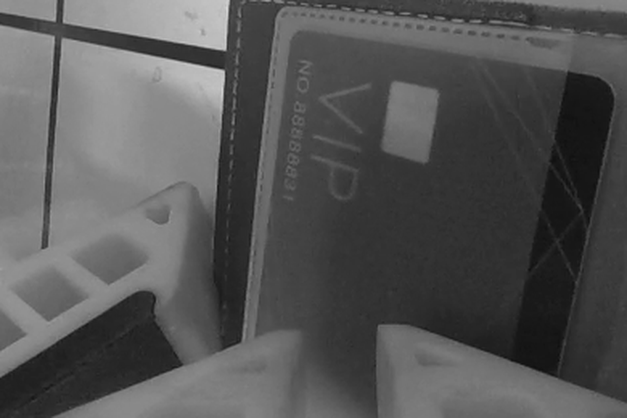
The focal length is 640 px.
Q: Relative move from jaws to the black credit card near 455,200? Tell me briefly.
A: Move 1.6 cm right, 2.3 cm up and 0.8 cm forward.
